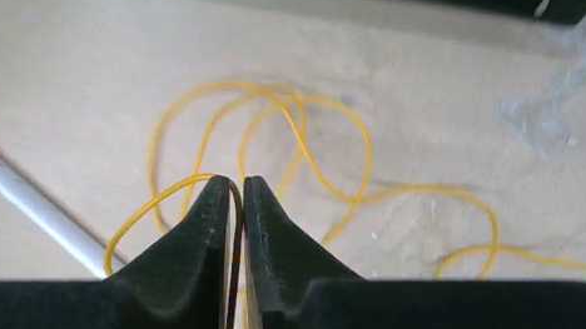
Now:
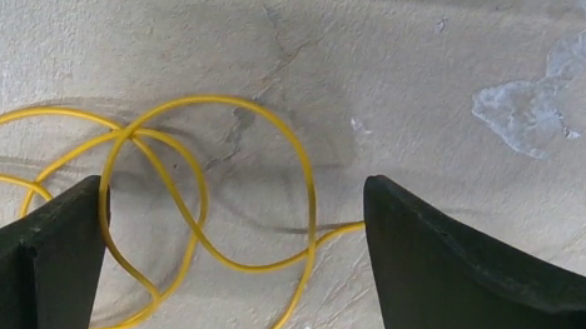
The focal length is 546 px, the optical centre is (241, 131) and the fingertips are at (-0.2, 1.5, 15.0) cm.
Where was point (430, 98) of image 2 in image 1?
[466, 103]
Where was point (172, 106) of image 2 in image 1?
[303, 93]
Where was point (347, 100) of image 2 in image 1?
[411, 99]
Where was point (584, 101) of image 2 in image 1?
[576, 118]
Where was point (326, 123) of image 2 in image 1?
[396, 113]
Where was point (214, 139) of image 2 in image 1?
[327, 116]
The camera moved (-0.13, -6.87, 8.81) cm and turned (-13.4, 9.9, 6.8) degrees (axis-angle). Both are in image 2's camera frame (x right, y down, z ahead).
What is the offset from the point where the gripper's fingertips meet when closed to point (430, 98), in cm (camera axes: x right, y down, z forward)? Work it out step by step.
In image 1: (466, 103)
Lens distortion: small
Without the rotation = (466, 103) rotated by (13.4, -9.9, -6.8) degrees = (357, -45)
Parallax in y = -45 - 98 = -143 px
Pixels from centre = -45 - 131 = -176 px
Depth = (focal length * move down - pixels from centre * move ahead) / parallax = (546 * (-6.87) - (-176) * 8.81) / (-143) = (-3751.02 - (-1550.56)) / (-143) = -2200.46 / (-143) = 15.4 cm
Right of the camera = (x - centre x) * depth / focal length = (430 - 241) * 15.4 / 546 = 5.3 cm
Down from the camera = (y - centre y) * depth / focal length = (98 - 131) * 15.4 / 546 = -0.9 cm
Offset = (right, down, depth) - fingertips = (5.3, -0.9, 15.4) - (-0.2, 1.5, 15.0) = (5.5, -2.4, 0.4) cm
Between the fingers? no
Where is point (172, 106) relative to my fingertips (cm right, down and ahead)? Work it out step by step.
In image 1: (303, 93)
Lens distortion: small
Without the rotation = (303, 93) rotated by (13.4, -9.9, -6.8) degrees = (196, -41)
Parallax in y = -41 - 106 = -147 px
Pixels from centre = -41 - 131 = -172 px
Depth = (focal length * move down - pixels from centre * move ahead) / parallax = (546 * (-6.87) - (-172) * 8.81) / (-147) = (-3751.02 - (-1515.32)) / (-147) = -2235.7 / (-147) = 15.2 cm
Right of the camera = (x - centre x) * depth / focal length = (172 - 241) * 15.2 / 546 = -1.9 cm
Down from the camera = (y - centre y) * depth / focal length = (106 - 131) * 15.2 / 546 = -0.7 cm
Offset = (right, down, depth) - fingertips = (-1.9, -0.7, 15.2) - (-0.2, 1.5, 15.0) = (-1.7, -2.2, 0.2) cm
Between the fingers? no
